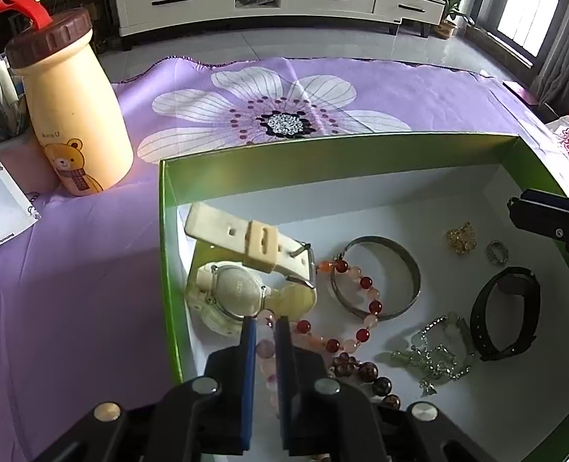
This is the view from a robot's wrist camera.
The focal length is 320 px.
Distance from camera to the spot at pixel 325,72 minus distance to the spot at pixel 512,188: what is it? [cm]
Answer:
~13.3 cm.
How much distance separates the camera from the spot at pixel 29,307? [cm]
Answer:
~15.7 cm.
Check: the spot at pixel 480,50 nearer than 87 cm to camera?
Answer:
No.
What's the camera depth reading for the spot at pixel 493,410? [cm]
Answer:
~14.8 cm.
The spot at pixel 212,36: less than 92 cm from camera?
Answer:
No.
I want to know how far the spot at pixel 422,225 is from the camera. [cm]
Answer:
~22.4 cm.
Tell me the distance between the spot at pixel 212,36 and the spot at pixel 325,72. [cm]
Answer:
~141.6 cm.
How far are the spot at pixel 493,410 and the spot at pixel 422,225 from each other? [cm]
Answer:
~14.6 cm.
